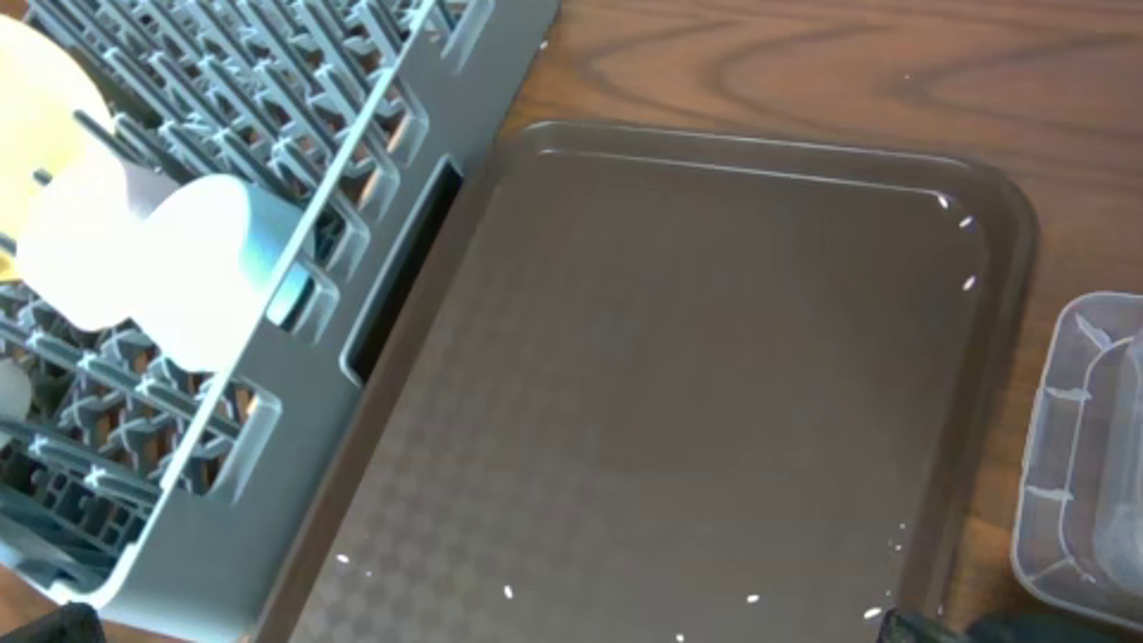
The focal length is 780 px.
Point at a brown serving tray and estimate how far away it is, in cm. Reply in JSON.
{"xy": [641, 501], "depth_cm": 37.8}
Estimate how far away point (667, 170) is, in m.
0.45
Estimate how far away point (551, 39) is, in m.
0.53
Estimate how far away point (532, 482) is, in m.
0.40
